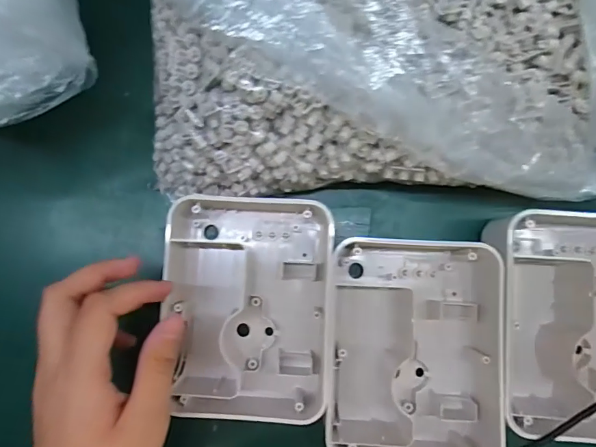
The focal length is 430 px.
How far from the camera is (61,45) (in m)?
0.202

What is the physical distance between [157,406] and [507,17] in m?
0.285

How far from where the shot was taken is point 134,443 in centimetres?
19.5

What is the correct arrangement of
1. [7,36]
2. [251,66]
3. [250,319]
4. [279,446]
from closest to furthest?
[7,36]
[251,66]
[250,319]
[279,446]

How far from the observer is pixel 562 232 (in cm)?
28.9

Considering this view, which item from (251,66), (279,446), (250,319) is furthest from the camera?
(279,446)

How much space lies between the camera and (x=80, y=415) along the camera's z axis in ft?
0.601

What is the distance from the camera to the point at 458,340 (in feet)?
0.930

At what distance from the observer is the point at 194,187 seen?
0.280m

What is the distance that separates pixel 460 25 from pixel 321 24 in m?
0.093

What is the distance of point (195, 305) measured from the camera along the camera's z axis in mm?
277

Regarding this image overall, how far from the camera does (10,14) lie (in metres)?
0.177

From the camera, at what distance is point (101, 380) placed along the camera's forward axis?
0.629 ft

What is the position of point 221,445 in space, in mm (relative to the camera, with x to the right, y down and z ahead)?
(-63, 180, 342)

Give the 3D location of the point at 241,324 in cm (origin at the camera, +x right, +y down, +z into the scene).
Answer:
(-3.8, 6.7, 28.1)

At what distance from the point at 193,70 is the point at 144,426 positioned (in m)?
0.187

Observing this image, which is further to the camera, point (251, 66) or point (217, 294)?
point (217, 294)

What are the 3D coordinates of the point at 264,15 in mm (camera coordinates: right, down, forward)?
(-16, -98, 201)

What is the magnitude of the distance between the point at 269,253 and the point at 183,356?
87 millimetres

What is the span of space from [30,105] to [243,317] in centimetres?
17.4

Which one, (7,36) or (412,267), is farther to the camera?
(412,267)

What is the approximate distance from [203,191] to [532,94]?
203 mm
